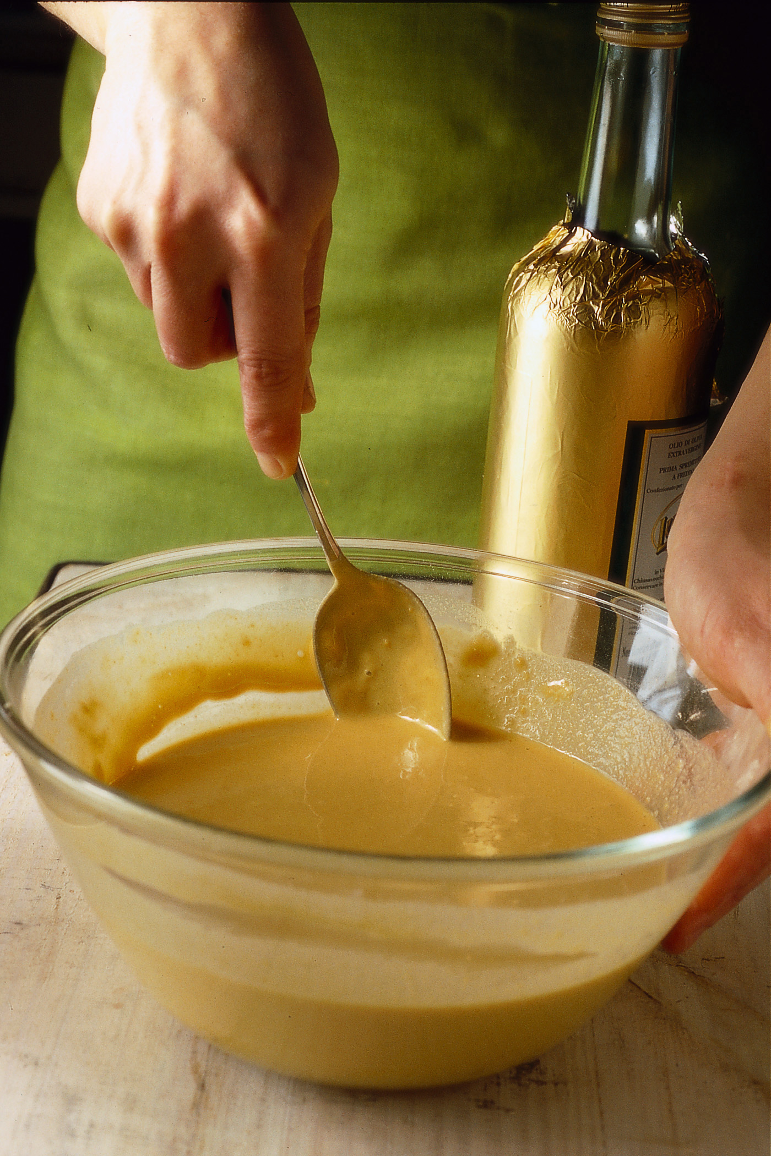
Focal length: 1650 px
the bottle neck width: 0.029 meters
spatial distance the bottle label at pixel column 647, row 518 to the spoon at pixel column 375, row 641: 0.108 meters
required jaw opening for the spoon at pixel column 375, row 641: 0.041 meters
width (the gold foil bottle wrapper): 0.072 meters
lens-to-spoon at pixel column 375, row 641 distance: 0.561 meters
